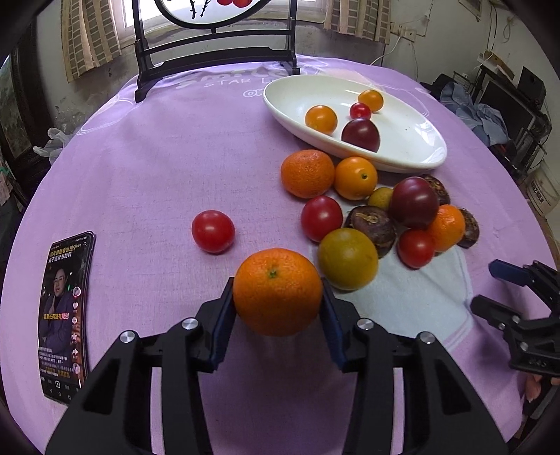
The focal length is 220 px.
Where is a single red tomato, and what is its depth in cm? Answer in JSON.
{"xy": [212, 230], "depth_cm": 13.4}
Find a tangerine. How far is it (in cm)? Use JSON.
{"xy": [278, 291], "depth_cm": 8.9}
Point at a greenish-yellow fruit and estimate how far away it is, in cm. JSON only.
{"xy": [347, 258], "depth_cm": 11.4}
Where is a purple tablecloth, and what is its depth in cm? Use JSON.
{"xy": [147, 168], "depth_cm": 19.6}
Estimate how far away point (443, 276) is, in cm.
14.0
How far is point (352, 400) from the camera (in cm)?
9.4
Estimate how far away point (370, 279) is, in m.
0.12
